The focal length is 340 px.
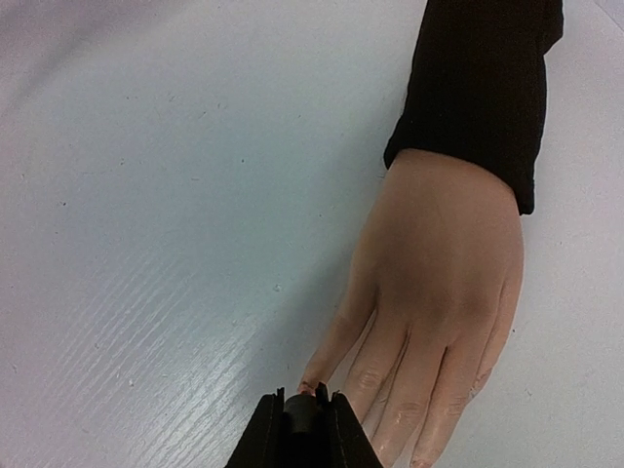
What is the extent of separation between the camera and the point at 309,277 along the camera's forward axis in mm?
156

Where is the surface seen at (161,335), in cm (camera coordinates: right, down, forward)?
(-7.0, 4.9, 14.8)

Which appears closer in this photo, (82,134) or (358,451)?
(358,451)

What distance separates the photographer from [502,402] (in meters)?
0.145

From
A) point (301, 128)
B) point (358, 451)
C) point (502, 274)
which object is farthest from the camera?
point (301, 128)

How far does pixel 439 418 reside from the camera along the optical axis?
124mm

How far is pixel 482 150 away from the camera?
0.128 metres

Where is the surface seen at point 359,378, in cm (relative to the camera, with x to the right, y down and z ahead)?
(2.2, 5.9, 12.9)

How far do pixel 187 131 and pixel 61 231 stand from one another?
9.3 cm

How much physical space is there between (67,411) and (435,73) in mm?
266

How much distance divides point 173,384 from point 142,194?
9.8 cm

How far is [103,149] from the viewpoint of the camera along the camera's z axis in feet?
0.543

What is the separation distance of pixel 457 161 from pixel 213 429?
0.166 m

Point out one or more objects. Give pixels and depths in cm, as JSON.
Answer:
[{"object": "black sleeve", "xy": [478, 88], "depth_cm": 13.3}, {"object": "small black brush cap", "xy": [302, 411], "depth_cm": 8.3}]

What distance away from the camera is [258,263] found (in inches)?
6.15

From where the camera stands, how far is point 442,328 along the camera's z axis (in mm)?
123

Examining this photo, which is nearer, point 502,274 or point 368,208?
point 502,274

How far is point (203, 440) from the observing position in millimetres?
139
